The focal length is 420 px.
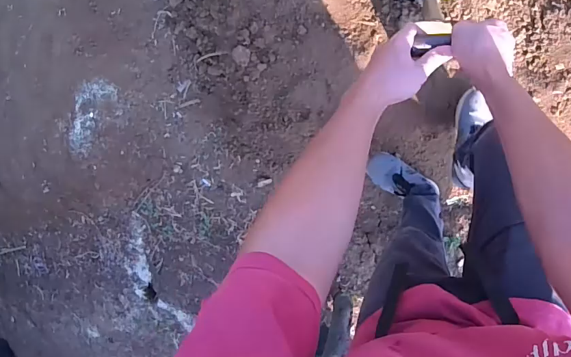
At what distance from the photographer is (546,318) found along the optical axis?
43.1 cm

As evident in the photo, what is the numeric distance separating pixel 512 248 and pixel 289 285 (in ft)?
1.264

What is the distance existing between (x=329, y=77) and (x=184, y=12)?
20.83 inches

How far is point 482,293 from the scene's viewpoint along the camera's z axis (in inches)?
20.14

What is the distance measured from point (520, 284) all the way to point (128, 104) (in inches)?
50.63

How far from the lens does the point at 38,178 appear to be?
1.428 metres

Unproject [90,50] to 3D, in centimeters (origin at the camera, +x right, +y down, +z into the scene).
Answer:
(-67.0, -41.9, 126.2)

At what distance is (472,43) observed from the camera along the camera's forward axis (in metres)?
0.448

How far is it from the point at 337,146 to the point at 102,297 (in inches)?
60.77

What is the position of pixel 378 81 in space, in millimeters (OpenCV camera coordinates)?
(105, -113, 468)

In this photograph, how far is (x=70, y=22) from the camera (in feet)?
3.939

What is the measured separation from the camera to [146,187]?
58.19 inches

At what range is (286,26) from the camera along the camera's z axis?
1127 millimetres

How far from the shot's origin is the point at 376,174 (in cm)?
127.6

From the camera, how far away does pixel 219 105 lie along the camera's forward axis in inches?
52.01

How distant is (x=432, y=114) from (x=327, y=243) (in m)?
0.907

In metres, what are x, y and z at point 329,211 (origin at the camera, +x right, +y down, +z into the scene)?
(0.040, 0.030, 0.378)
